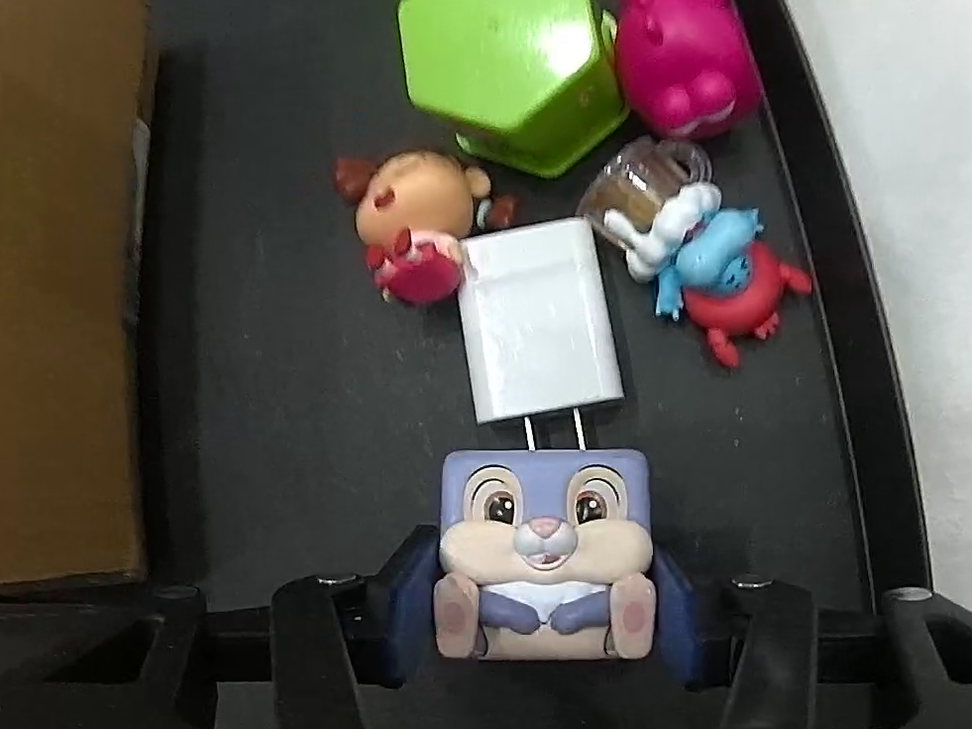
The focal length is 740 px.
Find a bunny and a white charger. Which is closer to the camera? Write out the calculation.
Bunny: pixel (542, 548), depth: about 12.2 cm
White charger: pixel (537, 319), depth: about 17.1 cm
Depths: 12.2 < 17.1
Closer: bunny
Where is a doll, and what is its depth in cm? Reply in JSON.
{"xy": [418, 220], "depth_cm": 17.0}
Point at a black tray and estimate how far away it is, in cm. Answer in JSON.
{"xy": [785, 42], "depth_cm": 16.8}
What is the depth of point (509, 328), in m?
0.171
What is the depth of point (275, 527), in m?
0.188
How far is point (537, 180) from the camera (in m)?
0.194
